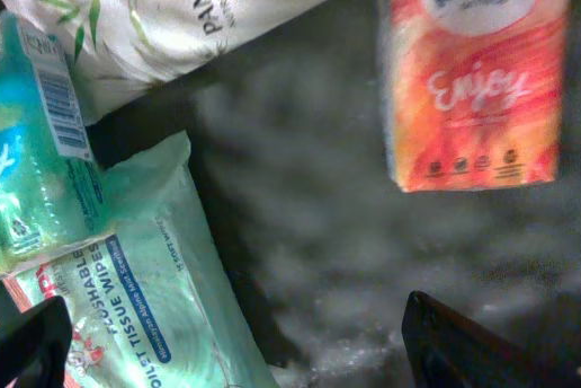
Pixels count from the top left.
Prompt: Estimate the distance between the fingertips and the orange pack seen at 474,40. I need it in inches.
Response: 4.4 inches.

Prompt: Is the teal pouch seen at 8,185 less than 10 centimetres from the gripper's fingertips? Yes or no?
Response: Yes.

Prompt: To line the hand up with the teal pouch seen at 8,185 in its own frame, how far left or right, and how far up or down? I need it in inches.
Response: Left: 2.6 inches, up: 1.0 inches.

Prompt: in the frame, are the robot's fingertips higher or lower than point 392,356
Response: Higher.

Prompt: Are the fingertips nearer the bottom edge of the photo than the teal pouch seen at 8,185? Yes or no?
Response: Yes.

